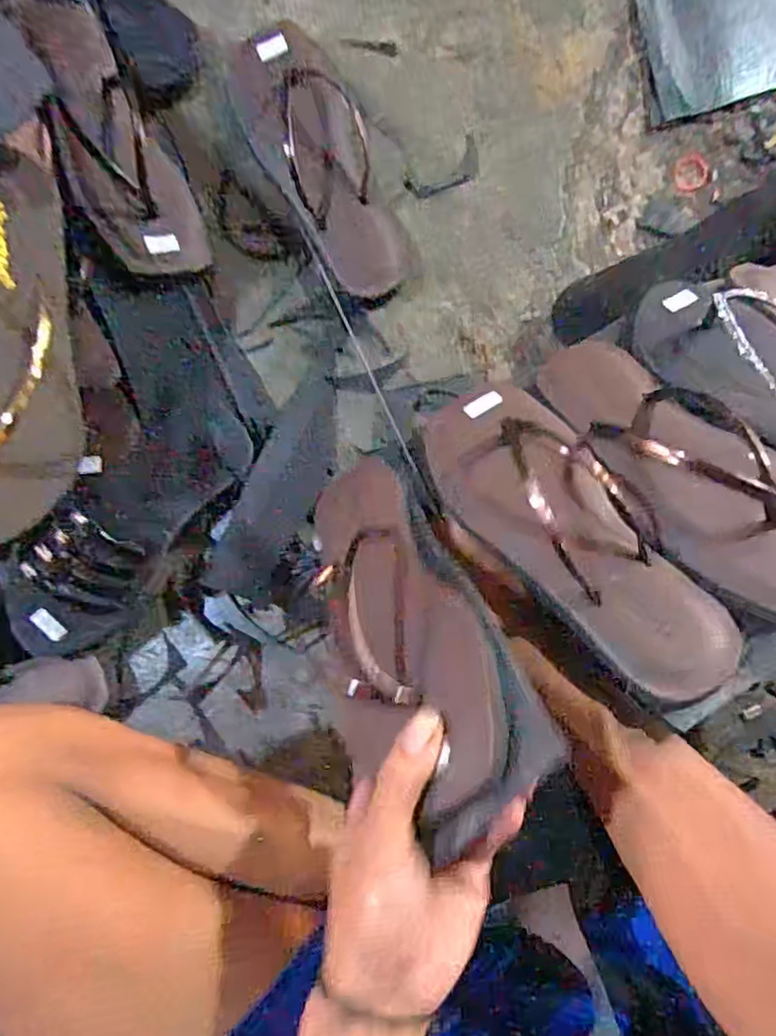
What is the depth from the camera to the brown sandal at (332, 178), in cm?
55.6
